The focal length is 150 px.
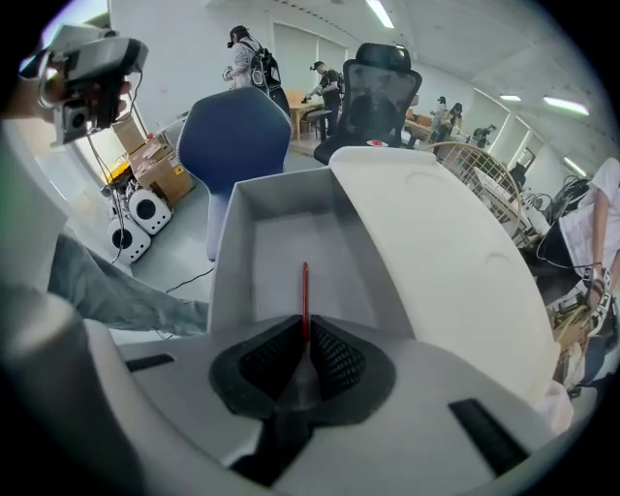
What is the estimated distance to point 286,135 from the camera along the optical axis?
51.5 cm

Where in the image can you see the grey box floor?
[281, 254]

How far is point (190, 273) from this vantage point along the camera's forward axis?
0.853 meters

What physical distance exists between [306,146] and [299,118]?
0.752 metres

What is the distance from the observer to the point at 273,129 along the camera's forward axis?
1.611ft

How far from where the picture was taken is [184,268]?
0.868 metres

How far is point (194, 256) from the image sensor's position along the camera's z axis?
36.55 inches

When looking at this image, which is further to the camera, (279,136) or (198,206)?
(198,206)

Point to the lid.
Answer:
[436, 242]

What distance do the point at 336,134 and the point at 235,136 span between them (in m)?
0.797

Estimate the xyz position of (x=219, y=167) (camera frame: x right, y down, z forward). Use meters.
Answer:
(-0.380, -0.334, 0.524)

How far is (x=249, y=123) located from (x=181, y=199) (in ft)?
4.751

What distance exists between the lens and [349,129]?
92.1 centimetres

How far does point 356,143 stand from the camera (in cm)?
86.7

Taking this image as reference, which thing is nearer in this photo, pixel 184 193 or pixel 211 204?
pixel 211 204

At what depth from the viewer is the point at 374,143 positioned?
86.8cm

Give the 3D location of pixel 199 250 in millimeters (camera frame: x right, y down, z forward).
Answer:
(-828, 39, 956)

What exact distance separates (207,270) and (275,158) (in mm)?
829

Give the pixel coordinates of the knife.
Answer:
(305, 292)
